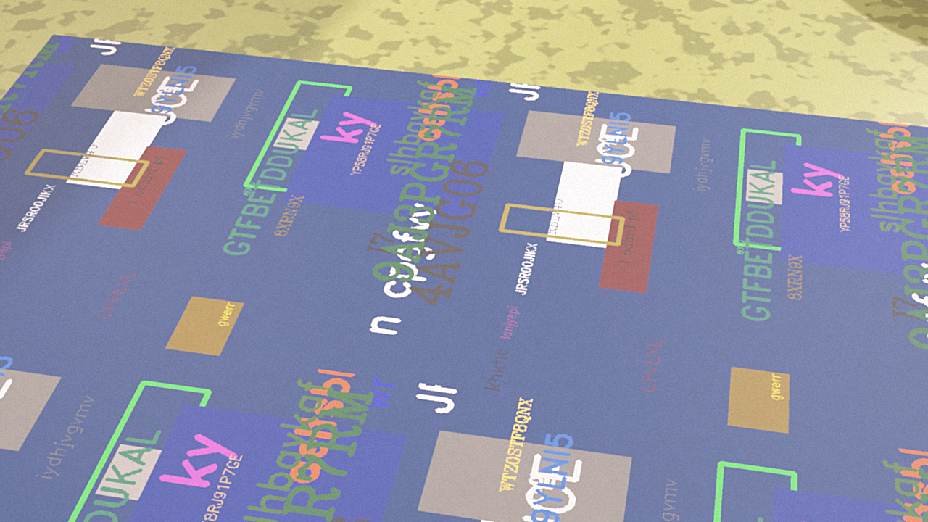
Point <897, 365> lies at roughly 232 mm from the camera.
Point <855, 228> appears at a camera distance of 259 mm.
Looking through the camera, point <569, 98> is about 292 mm away.
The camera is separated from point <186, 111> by 287 mm.
